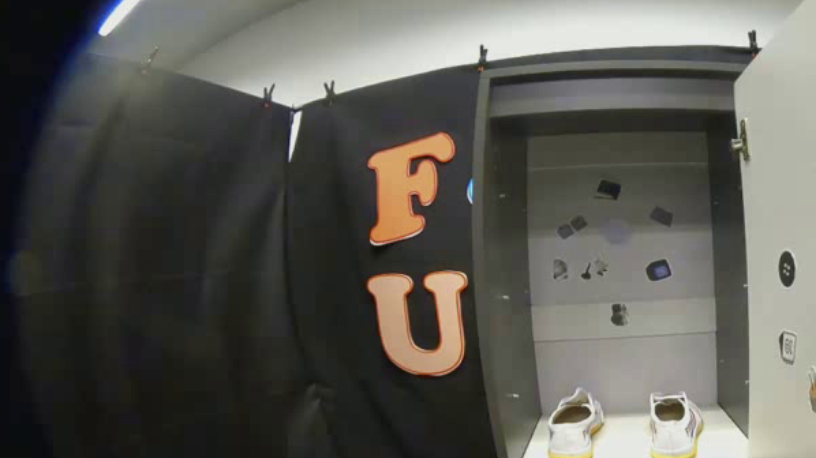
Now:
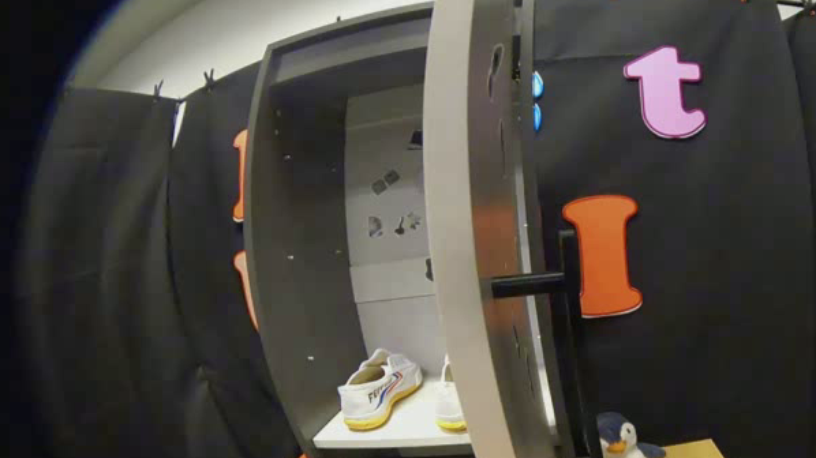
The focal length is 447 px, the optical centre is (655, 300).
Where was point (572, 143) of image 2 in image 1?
hidden
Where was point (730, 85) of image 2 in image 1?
out of view
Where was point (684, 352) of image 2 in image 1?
out of view
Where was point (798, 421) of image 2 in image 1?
out of view
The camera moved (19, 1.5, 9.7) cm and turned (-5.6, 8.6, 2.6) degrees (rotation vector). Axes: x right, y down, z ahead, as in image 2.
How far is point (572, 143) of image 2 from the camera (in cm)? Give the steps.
Match in image 1: hidden, so can't triangulate
Estimated depth ≈ 89.9 cm
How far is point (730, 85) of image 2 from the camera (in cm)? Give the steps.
Match in image 1: out of view, so can't triangulate
Estimated depth ≈ 93.3 cm
